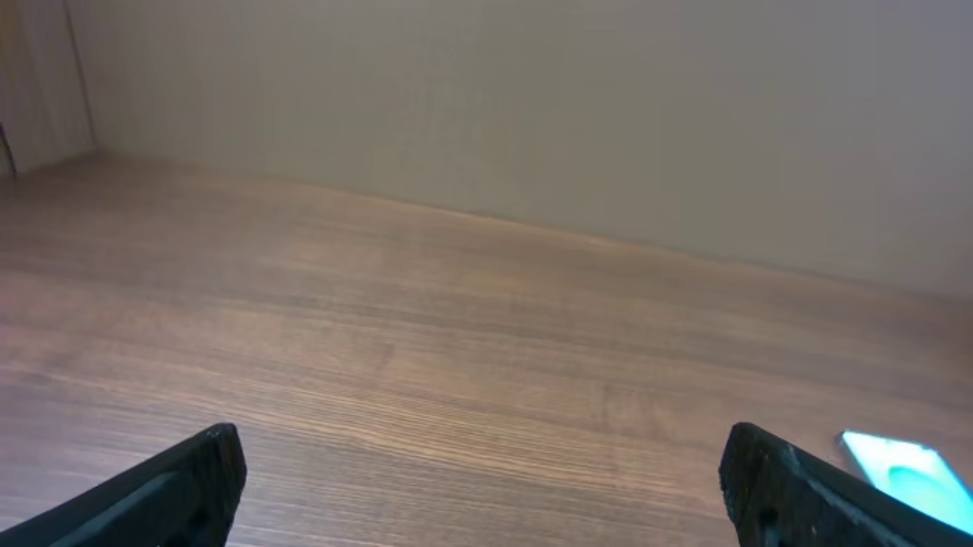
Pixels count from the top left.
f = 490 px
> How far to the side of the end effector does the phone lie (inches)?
right 11.5
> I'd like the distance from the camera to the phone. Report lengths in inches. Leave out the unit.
13.4
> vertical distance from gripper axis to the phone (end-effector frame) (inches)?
down 7.9
